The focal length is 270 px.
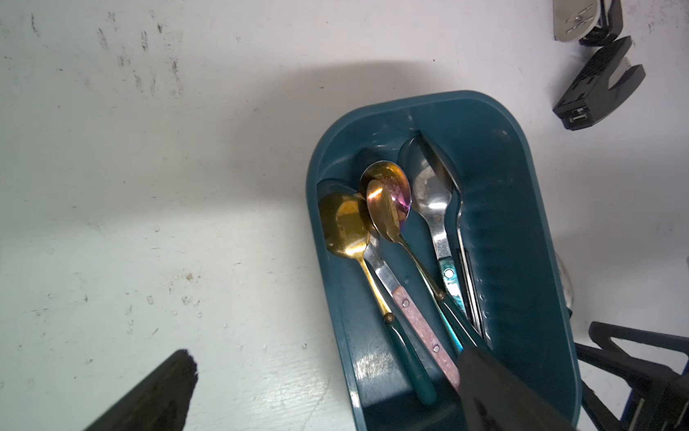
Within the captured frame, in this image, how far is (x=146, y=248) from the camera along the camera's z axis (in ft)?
0.60

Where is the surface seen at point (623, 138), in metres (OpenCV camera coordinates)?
(0.325, -0.085, 0.338)

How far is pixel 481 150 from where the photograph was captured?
224 mm

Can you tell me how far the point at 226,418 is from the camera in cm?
19.7

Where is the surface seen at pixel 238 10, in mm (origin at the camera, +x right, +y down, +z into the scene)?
(-83, -150, 205)

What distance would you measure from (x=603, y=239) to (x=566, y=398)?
19.2 cm

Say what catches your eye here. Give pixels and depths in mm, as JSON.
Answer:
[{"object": "scuffed white table", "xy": [111, 175], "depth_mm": 177}, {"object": "gold spoon", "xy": [343, 225], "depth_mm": 208}, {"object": "stapler", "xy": [578, 1], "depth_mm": 292}, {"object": "steel spoon", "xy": [430, 188], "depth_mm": 229}, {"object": "iridescent spoon", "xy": [390, 201], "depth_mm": 211}, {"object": "box", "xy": [507, 218], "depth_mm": 226}]

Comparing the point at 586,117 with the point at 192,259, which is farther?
the point at 586,117

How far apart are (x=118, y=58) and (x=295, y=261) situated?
183 millimetres

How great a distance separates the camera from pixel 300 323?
8.47 inches

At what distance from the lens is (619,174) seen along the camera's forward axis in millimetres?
333

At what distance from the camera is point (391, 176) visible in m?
0.21

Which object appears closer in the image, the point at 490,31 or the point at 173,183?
the point at 173,183

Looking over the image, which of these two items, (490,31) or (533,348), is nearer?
(533,348)

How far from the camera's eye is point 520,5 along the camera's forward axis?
29.6 cm

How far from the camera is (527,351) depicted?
0.24 m

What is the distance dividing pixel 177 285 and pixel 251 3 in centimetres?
20.8

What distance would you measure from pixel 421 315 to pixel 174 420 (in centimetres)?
18.7
